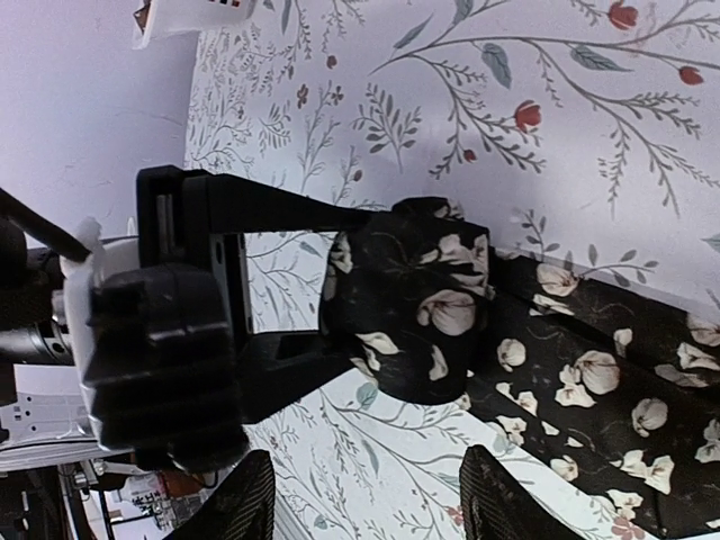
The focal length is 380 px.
<question>Is the spot at (429,474) more in the foreground than the spot at (325,132)? (yes/no)</question>
<answer>Yes.</answer>
<question>distance from the spot at (325,132) to the spot at (313,402)? Use a full sentence.</question>
<answer>The vector from the spot at (325,132) to the spot at (313,402) has a length of 19.0 cm.</answer>
<question>How much more depth does the spot at (313,402) have than the spot at (379,38)? Use a full sentence.</question>
<answer>Taking the spot at (379,38) as the reference, the spot at (313,402) is farther away by 9.0 cm.</answer>
<question>How far into the scene is the spot at (434,294), counting from the camera? Use a full sentence.</question>
<answer>The depth of the spot at (434,294) is 11.7 cm.</answer>
<question>How far away does the spot at (648,438) sit from the point where this was shot? Use a full sentence.</question>
<answer>Judging by eye, the spot at (648,438) is 8.6 cm from the camera.</answer>
<question>What distance separates the spot at (143,496) from the camera? Use a full sentence.</question>
<answer>From the lens, the spot at (143,496) is about 65.3 cm away.</answer>
<question>What's the spatial distance between the spot at (379,38) and the spot at (429,474)? Use a full sentence.</question>
<answer>A string stretched from the spot at (379,38) to the spot at (429,474) would measure 23.4 cm.</answer>
